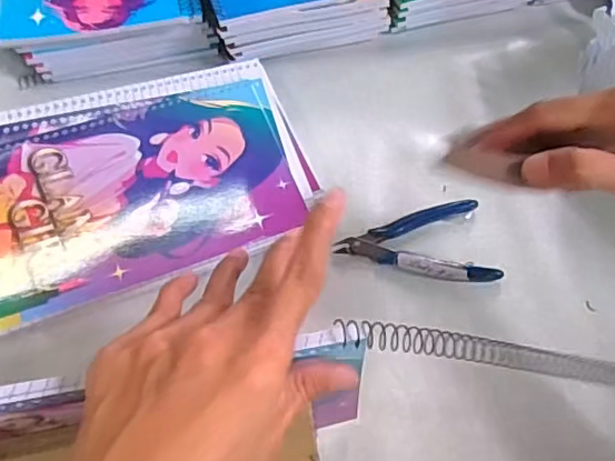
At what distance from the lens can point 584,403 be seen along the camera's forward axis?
414 millimetres

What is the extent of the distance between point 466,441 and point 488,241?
0.154 m

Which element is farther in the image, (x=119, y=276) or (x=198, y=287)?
(x=119, y=276)

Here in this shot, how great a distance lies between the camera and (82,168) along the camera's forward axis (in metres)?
0.456

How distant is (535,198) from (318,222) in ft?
0.950

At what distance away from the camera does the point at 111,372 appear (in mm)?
251

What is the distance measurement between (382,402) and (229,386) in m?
0.207

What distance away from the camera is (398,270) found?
471mm

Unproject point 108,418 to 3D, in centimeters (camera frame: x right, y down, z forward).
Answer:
(-7.0, 6.6, 24.2)

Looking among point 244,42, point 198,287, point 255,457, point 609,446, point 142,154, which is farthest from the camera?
point 244,42

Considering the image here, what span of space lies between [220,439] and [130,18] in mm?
410

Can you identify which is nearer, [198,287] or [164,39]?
[198,287]

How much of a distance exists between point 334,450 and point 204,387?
19.9 cm

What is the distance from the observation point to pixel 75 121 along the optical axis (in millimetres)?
483

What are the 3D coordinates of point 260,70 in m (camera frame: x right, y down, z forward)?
(-0.038, -0.133, 0.514)

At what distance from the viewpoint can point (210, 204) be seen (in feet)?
1.430

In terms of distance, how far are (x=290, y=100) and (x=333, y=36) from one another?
3.21 inches

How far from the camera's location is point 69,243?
42.2cm

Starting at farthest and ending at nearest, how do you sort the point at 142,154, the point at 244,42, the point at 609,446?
the point at 244,42 > the point at 142,154 > the point at 609,446

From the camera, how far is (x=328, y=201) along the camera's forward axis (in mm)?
277

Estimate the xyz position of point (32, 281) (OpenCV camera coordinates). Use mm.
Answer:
(-165, 29, 408)

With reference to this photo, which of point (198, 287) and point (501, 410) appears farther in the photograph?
point (501, 410)

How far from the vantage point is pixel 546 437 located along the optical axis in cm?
40.5
